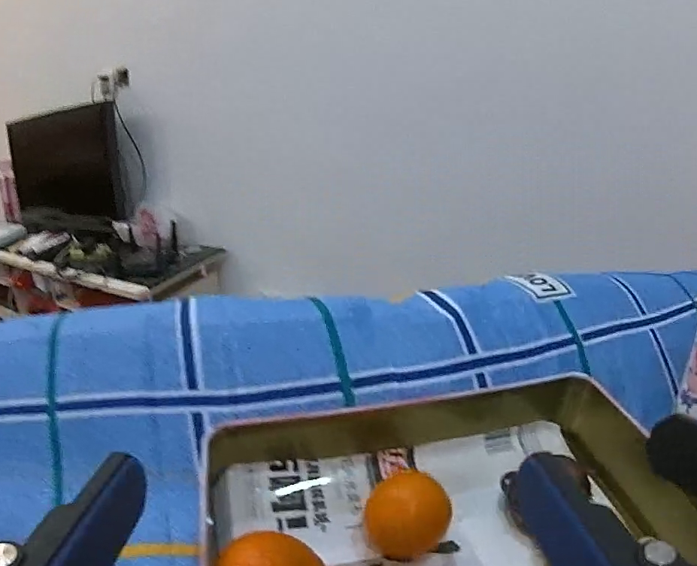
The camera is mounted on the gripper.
Question: What's the 3D distance pixel (x=156, y=455) to pixel (x=10, y=396)? I need it in cm. Digits only.
Answer: 9.1

Question: Which object, pixel (x=63, y=172) or pixel (x=407, y=276), has more distance to the camera?
Answer: pixel (x=63, y=172)

Question: Give me the depth of pixel (x=10, y=396). I need it in cm. Digits only.
Answer: 19.3

Question: Distance from camera to pixel (x=156, y=455): does it exceed 9 cm?
Answer: Yes.

Question: How far off is pixel (x=383, y=80) from whoever took this picture? I need it in cm. Digits only.
Answer: 113.1

Question: How far back from the lens is pixel (x=384, y=144)? I need it in cm. Digits only.
Answer: 119.6

